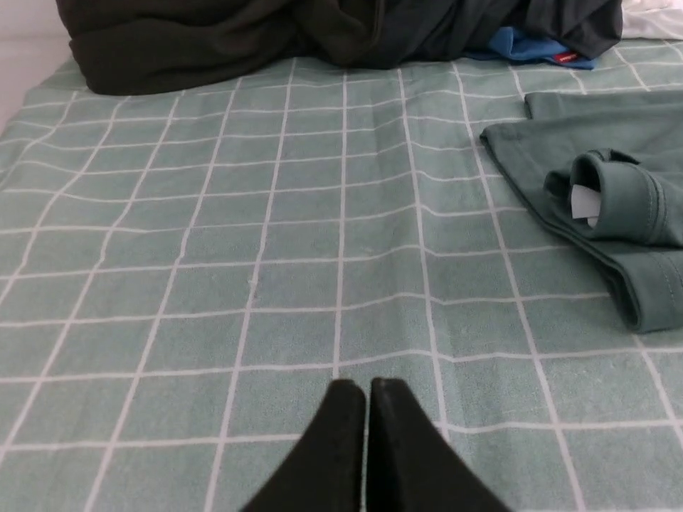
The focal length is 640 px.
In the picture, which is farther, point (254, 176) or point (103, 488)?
point (254, 176)

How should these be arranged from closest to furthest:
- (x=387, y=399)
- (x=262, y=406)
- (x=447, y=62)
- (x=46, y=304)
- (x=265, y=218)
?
1. (x=387, y=399)
2. (x=262, y=406)
3. (x=46, y=304)
4. (x=265, y=218)
5. (x=447, y=62)

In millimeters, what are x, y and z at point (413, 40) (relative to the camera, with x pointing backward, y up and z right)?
(-558, 187, 62)

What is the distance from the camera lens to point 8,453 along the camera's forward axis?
0.924ft

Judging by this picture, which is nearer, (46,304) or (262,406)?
(262,406)

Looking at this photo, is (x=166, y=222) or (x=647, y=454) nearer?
(x=647, y=454)

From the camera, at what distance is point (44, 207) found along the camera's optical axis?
431 mm

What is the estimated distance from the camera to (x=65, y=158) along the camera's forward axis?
491mm

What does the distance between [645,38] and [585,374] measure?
0.419m

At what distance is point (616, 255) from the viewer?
0.300 meters

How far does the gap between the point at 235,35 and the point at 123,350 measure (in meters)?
0.343

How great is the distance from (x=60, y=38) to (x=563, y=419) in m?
0.743

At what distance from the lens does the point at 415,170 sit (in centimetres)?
42.7

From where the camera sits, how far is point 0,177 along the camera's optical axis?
1.551 feet

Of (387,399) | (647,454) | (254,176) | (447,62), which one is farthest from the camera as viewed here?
(447,62)

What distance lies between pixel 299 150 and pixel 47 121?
0.232 metres

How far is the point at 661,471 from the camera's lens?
0.245m

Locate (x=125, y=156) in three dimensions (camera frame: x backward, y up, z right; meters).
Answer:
(-0.490, 0.075, -0.163)

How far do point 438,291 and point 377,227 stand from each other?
0.220ft

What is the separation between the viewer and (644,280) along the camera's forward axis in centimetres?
28.4

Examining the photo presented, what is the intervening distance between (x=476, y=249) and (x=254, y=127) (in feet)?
0.745

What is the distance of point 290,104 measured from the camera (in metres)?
0.534

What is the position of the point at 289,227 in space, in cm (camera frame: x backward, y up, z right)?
(-39.6, 1.7, -3.2)
